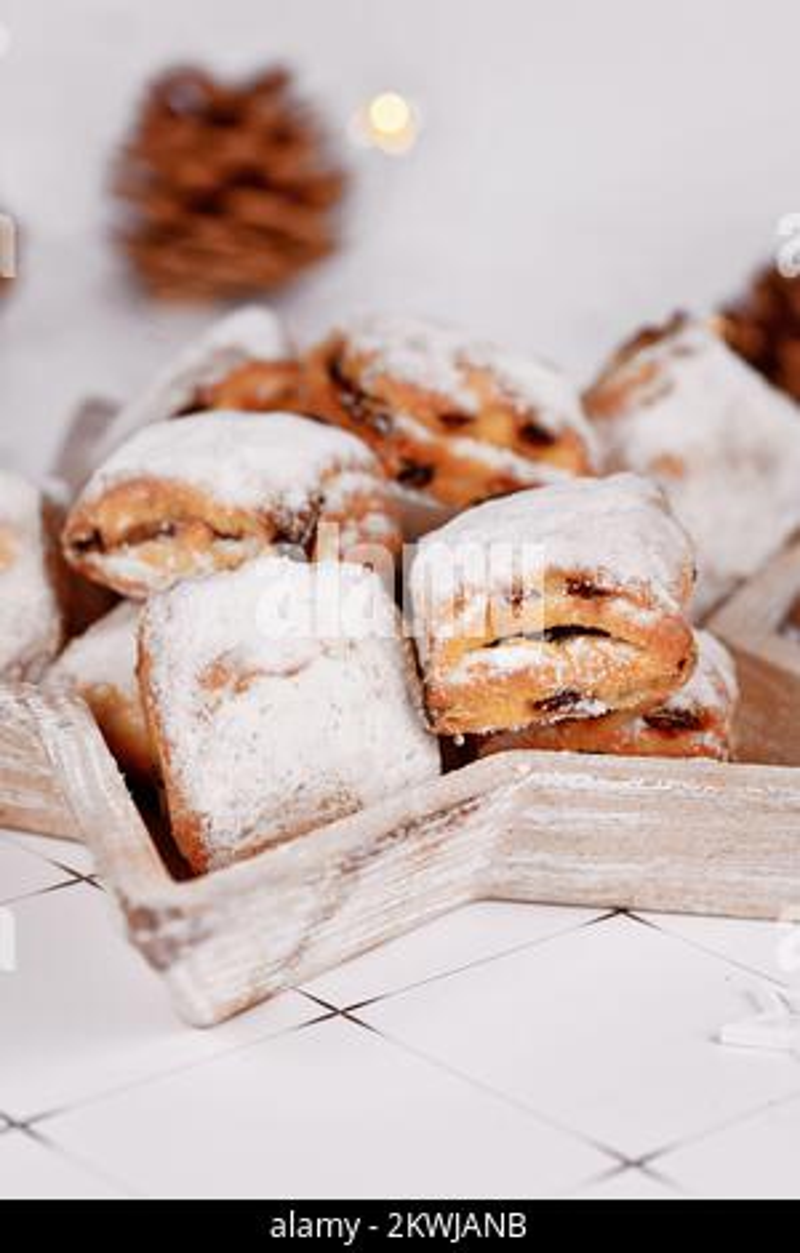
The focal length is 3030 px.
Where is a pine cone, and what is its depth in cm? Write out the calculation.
Location: (225, 187)
Endpoints: (198, 299), (254, 78)
Span in the image = √((254 − 198)² + (299 − 78)²) = 228 px
Physical span ≈ 4.5 cm
Distance from the camera = focal length × physical span / span in the image = 3030 × 4.5 / 228 = 59.8 cm
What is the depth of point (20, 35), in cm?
63.4
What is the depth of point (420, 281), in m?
0.657
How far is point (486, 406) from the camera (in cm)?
48.0
